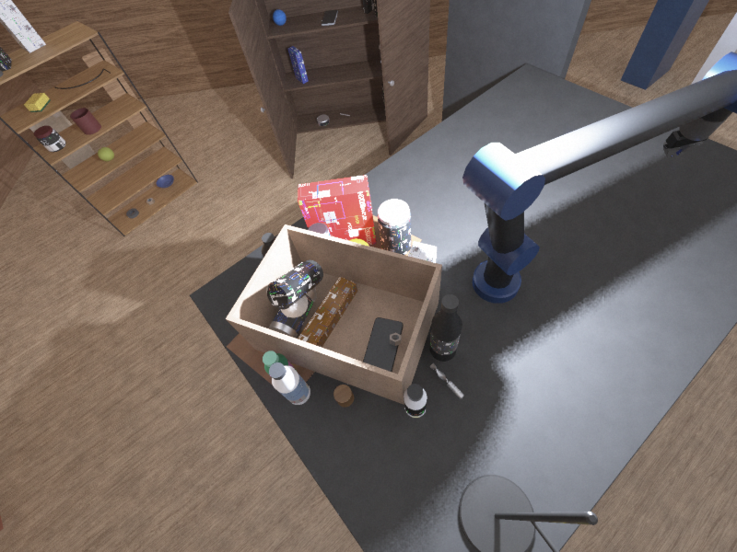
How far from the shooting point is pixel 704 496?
1299 mm

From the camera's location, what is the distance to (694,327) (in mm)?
835

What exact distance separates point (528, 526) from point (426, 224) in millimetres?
719

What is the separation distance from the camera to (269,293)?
2.524ft

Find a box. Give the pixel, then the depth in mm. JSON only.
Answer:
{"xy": [329, 313], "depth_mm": 905}

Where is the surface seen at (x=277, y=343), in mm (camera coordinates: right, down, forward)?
(-187, 140, 784)

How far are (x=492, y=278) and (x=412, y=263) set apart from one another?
206 millimetres

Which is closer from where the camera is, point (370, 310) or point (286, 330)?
point (286, 330)

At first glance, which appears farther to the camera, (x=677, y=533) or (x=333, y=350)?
(x=677, y=533)

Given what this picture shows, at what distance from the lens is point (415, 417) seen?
0.793 meters

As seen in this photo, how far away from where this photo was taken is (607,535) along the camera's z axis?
1271 millimetres

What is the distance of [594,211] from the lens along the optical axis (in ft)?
3.383

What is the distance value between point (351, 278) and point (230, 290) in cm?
33.2

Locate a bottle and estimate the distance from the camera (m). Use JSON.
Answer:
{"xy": [446, 329], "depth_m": 0.728}

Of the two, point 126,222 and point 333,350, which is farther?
point 126,222

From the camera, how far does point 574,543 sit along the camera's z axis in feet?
4.168

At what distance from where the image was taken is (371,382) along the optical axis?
2.482ft

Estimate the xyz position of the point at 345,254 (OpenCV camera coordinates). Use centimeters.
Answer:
(-5.3, -5.0, 88.5)

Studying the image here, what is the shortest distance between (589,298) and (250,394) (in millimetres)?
1373
